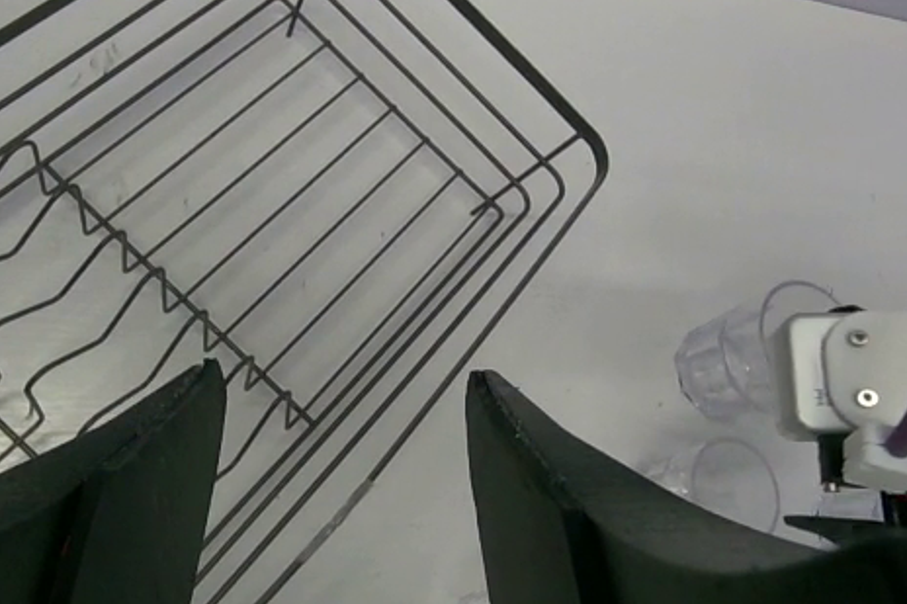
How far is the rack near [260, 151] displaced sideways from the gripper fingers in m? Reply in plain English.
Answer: With respect to the gripper tips, the lateral displacement of the rack is 0.069 meters left.
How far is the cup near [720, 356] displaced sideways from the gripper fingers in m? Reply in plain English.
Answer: With respect to the gripper tips, the lateral displacement of the cup near [720, 356] is 0.237 meters right.
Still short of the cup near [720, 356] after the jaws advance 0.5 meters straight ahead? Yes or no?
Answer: no
